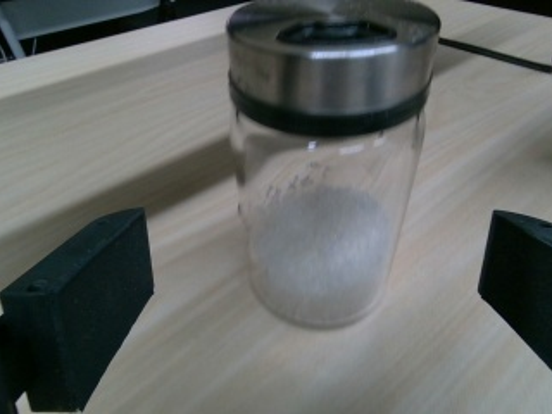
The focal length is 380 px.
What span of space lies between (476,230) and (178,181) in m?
0.19

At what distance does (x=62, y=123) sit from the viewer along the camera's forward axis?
0.32 m

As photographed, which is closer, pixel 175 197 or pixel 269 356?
pixel 269 356

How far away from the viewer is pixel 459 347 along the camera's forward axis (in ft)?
0.53

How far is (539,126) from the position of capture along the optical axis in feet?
0.97

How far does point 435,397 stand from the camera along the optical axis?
14.5 cm

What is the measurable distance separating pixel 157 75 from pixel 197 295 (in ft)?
0.96

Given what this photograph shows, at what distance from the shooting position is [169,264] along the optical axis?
199 mm

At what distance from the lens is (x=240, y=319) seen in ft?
0.57

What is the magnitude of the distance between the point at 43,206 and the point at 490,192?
285 mm

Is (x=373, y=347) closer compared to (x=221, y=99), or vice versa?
(x=373, y=347)

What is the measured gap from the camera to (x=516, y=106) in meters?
0.32

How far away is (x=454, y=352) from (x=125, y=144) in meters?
0.26

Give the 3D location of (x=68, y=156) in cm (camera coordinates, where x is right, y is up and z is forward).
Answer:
(-15.6, 3.8, 28.1)

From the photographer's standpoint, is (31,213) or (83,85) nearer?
(31,213)

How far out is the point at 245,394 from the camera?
0.486ft

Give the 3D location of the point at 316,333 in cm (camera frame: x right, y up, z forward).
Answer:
(1.8, -5.7, 16.7)
